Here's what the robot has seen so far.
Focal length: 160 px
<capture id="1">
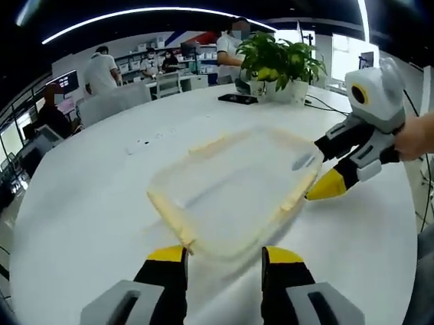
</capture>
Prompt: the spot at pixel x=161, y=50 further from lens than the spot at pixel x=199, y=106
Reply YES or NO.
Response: YES

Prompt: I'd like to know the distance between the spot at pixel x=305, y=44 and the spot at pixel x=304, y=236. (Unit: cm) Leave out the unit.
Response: 68.8

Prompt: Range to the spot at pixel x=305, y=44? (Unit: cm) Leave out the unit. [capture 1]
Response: 44.8

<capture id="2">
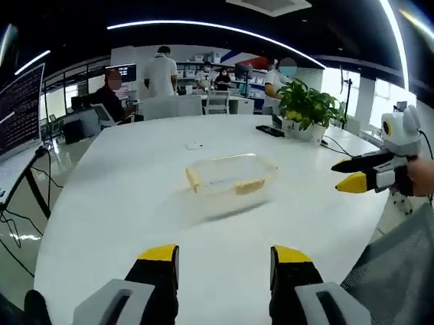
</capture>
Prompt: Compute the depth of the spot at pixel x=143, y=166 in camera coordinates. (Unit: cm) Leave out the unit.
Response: 45.1

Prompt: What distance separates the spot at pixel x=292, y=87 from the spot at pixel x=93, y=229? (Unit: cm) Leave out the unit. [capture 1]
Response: 73.7

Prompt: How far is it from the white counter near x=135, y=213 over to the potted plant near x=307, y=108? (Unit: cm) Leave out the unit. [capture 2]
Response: 82.7

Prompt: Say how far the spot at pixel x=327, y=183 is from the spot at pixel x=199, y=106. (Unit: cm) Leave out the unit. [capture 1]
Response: 55.6

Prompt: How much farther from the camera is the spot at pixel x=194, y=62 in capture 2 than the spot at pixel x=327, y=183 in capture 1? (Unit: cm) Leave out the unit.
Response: 484.4

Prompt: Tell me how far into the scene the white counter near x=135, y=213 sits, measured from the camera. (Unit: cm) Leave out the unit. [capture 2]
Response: 28.6

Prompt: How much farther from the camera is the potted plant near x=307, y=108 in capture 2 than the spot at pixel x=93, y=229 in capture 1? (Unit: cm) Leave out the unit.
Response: 51.9

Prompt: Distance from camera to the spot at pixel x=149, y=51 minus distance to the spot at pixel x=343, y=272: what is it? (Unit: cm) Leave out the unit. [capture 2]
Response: 403.3

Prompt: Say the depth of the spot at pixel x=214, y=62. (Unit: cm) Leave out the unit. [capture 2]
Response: 523.9

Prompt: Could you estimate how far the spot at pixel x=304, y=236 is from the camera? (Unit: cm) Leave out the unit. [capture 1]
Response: 14.8

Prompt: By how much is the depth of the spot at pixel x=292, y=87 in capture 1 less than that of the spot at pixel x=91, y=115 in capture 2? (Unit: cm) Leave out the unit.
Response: 229.2

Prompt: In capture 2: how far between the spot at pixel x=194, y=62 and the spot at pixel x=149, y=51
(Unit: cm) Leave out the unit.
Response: 166.6

